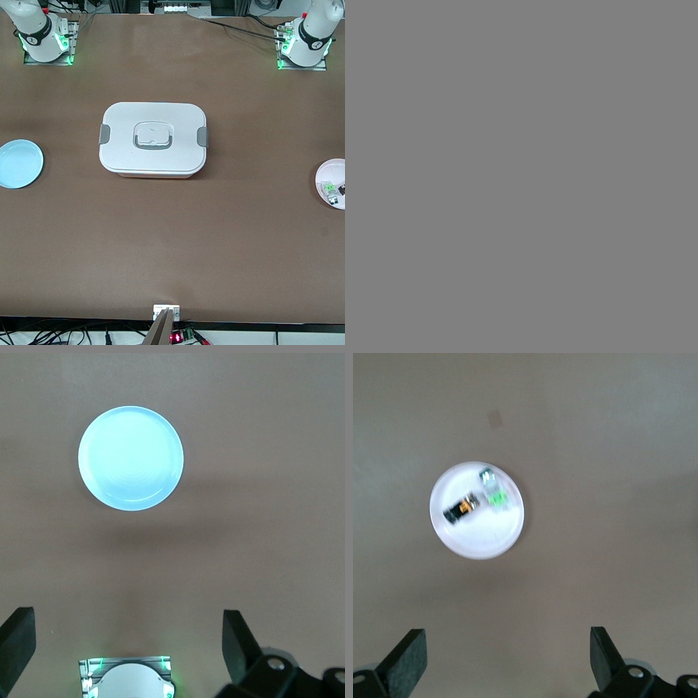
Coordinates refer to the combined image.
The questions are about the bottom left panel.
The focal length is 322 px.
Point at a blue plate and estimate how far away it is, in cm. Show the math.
Position in the image: (131, 457)
Endpoints: (78, 458), (183, 458)
Size in pixels = 183 - 78 = 105 px
Real size: about 18.5 cm
Distance from the camera = focal length * real size / size in pixels = 322 * 18.5 / 105 = 56.7 cm
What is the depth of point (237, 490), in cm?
60.2
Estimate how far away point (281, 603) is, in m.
0.669
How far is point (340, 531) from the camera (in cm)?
63.0
